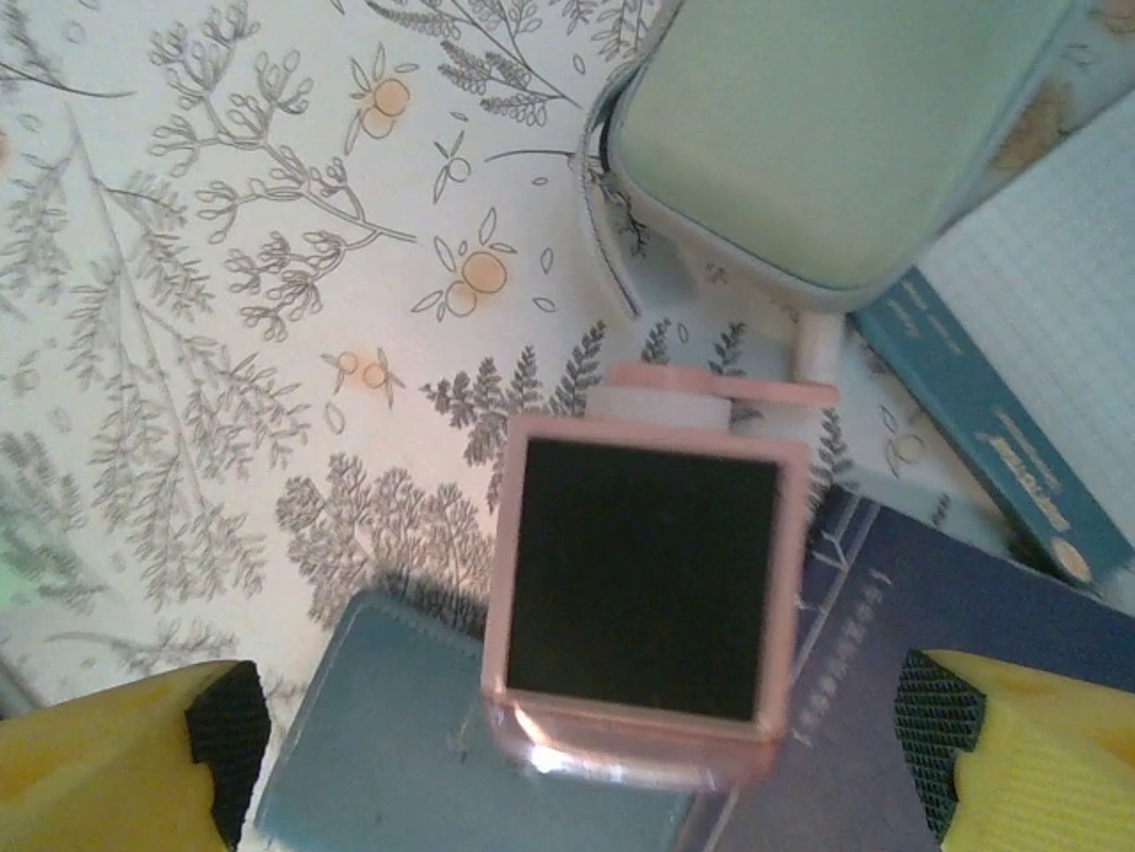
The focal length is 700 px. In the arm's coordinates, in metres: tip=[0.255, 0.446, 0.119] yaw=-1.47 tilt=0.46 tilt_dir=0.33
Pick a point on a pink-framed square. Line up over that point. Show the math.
Pink-framed square: pixel (641, 586)
Going straight down, the gripper lands at: (595, 637)
Offset right in the picture ~ 0.008 m
Offset up in the picture ~ 0.008 m
Picture right, in the arm's axes = (cos(yaw), sin(yaw)) = (cos(-1.47), sin(-1.47)) = (0.101, -0.995)
Picture up, in the arm's axes = (-sin(yaw), cos(yaw)) = (0.995, 0.101)
Move = offset right * picture right + offset up * picture up = 0.008 * (0.101, -0.995) + 0.008 * (0.995, 0.101) = (0.009, -0.007) m
New position = tip + move = (0.255, 0.446) + (0.009, -0.007) = (0.264, 0.439) m
Distance to move = sqrt(0.009**2 + (-0.007)**2) = 0.011 m
Lined up before moving (within 0.02 m)? 0.011 < 0.02, so yes
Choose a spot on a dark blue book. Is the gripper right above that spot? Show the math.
Dark blue book: pixel (967, 595)
Going straight down, the gripper lands at: (595, 637)
Offset right in the picture ~ 0.088 m
Offset up in the picture ~ -0.008 m, after correcting for the viewing angle (in raw pixels, the point is above the landing spot)
Picture right, in the arm's axes = (cos(yaw), sin(yaw)) = (cos(-1.47), sin(-1.47)) = (0.101, -0.995)
Picture up, in the arm's axes = (-sin(yaw), cos(yaw)) = (0.995, 0.101)
Move = offset right * picture right + offset up * picture up = 0.088 * (0.101, -0.995) + (-0.008) * (0.995, 0.101) = (0.001, -0.088) m
New position = tip + move = (0.255, 0.446) + (0.001, -0.088) = (0.256, 0.358) m
Distance to move = sqrt(0.001**2 + (-0.088)**2) = 0.088 m
Lined up (within 0.02 m)? 0.088 >= 0.02, so no
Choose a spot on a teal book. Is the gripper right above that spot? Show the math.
Teal book: pixel (994, 426)
Going straight down, the gripper lands at: (595, 637)
Offset right in the picture ~ 0.094 m
Offset up in the picture ~ 0.034 m
Picture right, in the arm's axes = (cos(yaw), sin(yaw)) = (cos(-1.47), sin(-1.47)) = (0.101, -0.995)
Picture up, in the arm's axes = (-sin(yaw), cos(yaw)) = (0.995, 0.101)
Move = offset right * picture right + offset up * picture up = 0.094 * (0.101, -0.995) + 0.034 * (0.995, 0.101) = (0.043, -0.090) m
New position = tip + move = (0.255, 0.446) + (0.043, -0.090) = (0.298, 0.356) m
Distance to move = sqrt(0.043**2 + (-0.090)**2) = 0.100 m
Lined up (within 0.02 m)? 0.100 >= 0.02, so no
